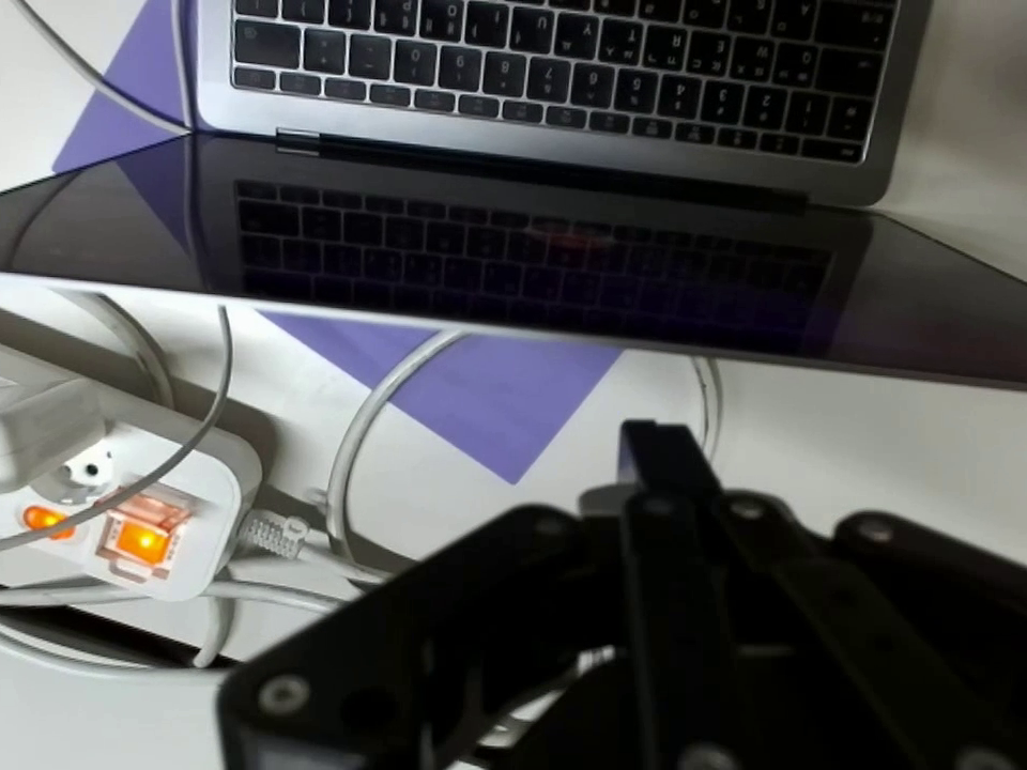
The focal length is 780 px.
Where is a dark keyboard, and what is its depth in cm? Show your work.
Position in the image: (731, 73)
Edge pixels: (233, 81), (879, 81)
Size in pixels = 879 - 233 = 646 px
True size ≈ 27.6 cm
Depth = focal length * true size / size in pixels = 780 * 27.6 / 646 = 33.3 cm
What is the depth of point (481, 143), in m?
0.341
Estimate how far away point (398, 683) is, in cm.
8.9
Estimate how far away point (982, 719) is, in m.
0.075
